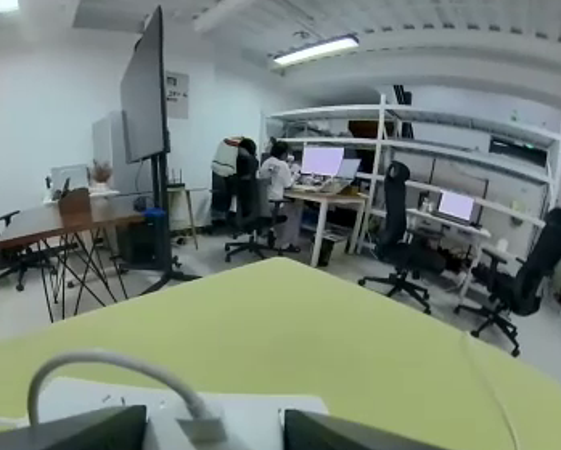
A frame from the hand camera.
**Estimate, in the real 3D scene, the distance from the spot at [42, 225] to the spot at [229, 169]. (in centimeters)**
Roughly 171.0 centimeters.

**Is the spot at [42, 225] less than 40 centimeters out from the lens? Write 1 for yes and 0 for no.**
0

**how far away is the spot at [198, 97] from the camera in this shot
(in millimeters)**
Roughly 3142 millimeters.

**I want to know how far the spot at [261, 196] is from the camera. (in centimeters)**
Roughly 232.1 centimeters.

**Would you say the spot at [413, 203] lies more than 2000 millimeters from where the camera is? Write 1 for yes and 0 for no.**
1

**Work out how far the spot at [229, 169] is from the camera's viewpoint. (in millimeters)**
Roughly 2274 millimeters.

